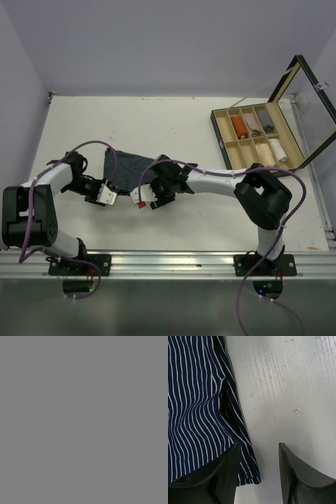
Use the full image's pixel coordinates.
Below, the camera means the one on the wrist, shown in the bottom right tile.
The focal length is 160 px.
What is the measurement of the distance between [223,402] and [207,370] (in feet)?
0.118

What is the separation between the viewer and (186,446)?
19.3 cm

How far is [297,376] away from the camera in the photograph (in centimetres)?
14.7

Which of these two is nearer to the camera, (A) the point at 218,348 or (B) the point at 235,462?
(B) the point at 235,462

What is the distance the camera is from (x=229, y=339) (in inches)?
6.48

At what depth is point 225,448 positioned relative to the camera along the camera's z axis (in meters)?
0.176

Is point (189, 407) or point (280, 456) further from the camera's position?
point (189, 407)

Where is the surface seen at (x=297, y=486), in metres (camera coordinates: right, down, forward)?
(0.017, 0.025, 0.060)

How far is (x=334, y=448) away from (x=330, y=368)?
0.072 meters

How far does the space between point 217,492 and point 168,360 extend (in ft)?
0.535

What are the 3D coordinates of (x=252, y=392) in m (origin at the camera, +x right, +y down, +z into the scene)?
(0.001, -0.028, 0.164)

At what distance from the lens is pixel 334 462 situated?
0.146 metres

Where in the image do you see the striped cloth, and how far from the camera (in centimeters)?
(175, 391), 18.8 centimeters

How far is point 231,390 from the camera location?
0.548 feet

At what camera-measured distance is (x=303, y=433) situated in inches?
6.00

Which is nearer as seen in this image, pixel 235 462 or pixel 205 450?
pixel 235 462

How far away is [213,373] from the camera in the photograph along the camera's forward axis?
16.5 cm

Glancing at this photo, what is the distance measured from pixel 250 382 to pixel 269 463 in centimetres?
8.5
